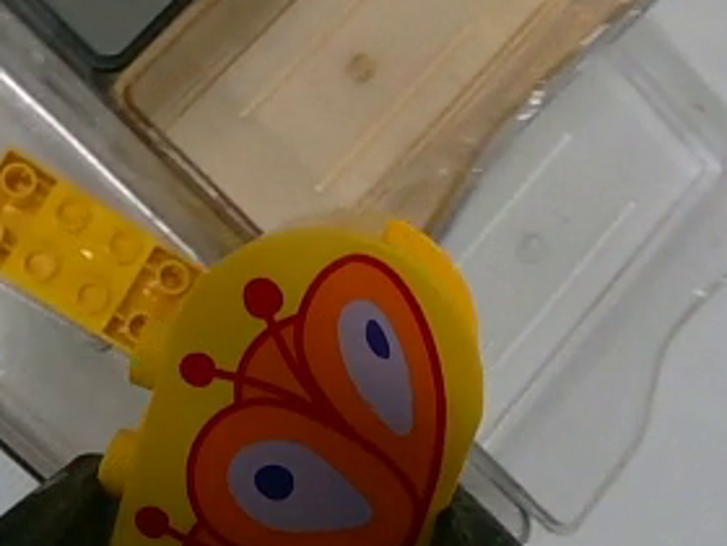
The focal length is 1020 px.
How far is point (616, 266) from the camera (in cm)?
34.4
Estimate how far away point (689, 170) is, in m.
0.35
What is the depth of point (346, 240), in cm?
11.9
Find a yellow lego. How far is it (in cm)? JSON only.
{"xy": [55, 243], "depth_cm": 27.4}
